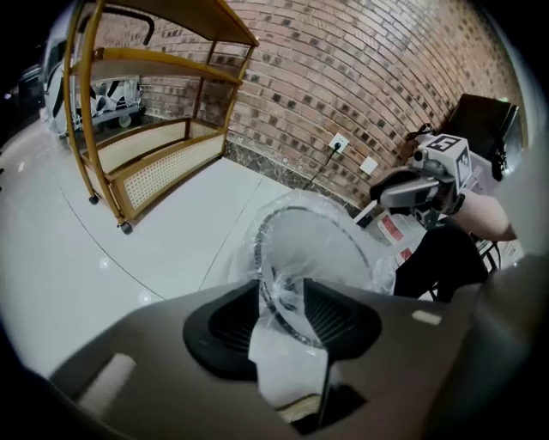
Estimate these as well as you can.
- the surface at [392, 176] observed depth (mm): 180
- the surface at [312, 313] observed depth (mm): 83
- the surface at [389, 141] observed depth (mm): 556
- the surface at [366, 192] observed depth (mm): 801
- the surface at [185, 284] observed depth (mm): 283
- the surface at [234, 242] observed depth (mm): 437
